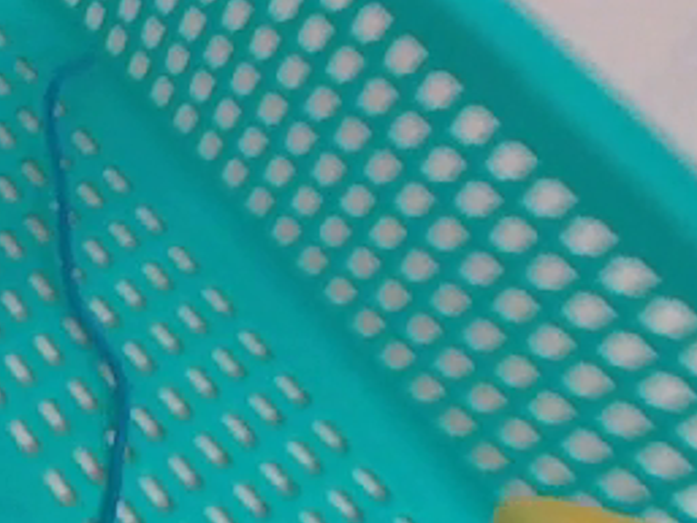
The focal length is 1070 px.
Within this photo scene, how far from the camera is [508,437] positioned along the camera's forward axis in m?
0.26

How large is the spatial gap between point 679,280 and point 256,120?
0.352 feet

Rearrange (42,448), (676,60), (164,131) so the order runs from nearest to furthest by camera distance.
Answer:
(42,448) → (164,131) → (676,60)

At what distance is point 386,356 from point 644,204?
87mm

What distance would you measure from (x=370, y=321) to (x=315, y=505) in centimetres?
4.7

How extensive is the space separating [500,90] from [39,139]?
13.7 centimetres

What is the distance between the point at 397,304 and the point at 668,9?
0.18 meters

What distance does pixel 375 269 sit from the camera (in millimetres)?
266

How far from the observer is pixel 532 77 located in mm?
215

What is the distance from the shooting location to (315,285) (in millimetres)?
283

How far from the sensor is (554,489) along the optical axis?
26.2 cm

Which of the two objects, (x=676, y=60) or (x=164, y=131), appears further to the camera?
(x=676, y=60)

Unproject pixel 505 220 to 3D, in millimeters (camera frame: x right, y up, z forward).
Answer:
(32, 9, 233)

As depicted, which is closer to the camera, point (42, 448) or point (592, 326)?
point (592, 326)

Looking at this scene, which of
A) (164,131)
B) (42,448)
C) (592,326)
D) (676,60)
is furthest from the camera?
(676,60)

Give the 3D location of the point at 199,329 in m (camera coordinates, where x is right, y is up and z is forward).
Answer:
(-0.040, -0.018, 0.284)

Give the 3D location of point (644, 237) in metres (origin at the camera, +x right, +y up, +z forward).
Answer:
(0.054, 0.005, 0.214)

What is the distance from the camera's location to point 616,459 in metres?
0.24

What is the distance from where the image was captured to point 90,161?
0.29 metres

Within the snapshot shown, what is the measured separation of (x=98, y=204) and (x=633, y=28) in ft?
0.64

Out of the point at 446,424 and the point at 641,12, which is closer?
the point at 446,424

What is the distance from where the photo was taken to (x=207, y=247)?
0.29 metres

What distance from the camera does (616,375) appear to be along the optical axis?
0.23 m
